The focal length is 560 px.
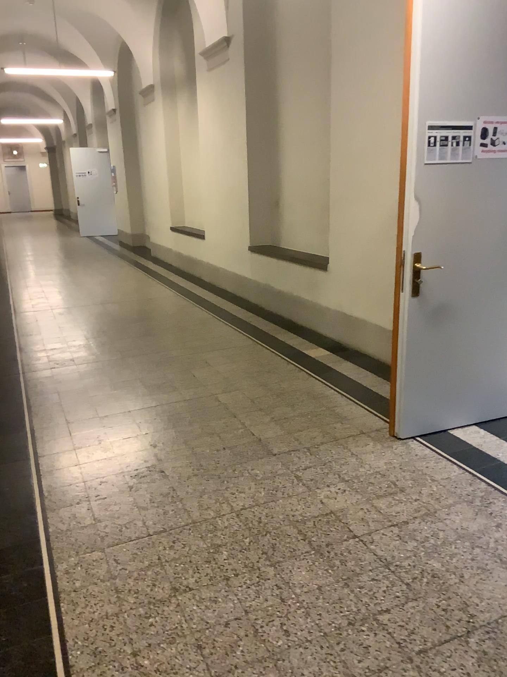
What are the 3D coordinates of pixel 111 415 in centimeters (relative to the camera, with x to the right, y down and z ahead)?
(-93, 55, 368)

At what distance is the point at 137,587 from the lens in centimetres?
214

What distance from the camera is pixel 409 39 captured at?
272 cm

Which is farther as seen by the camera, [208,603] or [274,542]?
[274,542]

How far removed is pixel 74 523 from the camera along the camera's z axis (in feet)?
8.30

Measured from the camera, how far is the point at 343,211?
489 centimetres

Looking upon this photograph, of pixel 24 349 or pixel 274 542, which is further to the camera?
pixel 24 349

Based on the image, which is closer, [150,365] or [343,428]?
[343,428]

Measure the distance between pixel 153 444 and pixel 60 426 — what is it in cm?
66

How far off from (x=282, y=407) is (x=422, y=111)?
1.98 m

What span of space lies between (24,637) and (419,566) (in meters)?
1.47

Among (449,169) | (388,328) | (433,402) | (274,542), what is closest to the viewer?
(274,542)

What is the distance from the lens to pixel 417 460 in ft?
9.88

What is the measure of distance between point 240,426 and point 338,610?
1611mm

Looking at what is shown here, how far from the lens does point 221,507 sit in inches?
104

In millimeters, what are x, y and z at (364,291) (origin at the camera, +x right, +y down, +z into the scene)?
(937, -335, 4703)

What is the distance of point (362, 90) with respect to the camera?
4.38 metres

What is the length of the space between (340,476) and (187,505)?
2.61 feet

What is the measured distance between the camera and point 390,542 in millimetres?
2354

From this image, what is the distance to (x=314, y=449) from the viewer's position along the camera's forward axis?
318 centimetres

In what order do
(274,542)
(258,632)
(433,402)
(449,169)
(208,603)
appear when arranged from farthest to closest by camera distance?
(433,402), (449,169), (274,542), (208,603), (258,632)

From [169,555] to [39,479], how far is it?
38.8 inches

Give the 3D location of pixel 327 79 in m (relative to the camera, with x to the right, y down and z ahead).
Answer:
(0.65, -2.19, 4.90)
